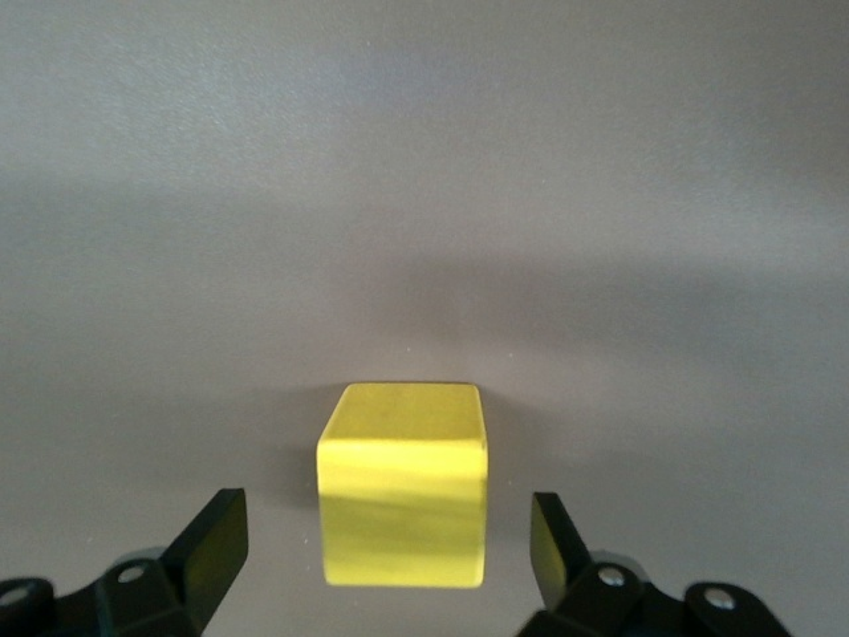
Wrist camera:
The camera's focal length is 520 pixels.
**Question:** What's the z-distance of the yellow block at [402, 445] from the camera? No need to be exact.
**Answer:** 6 in

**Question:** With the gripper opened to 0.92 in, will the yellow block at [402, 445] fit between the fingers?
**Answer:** no

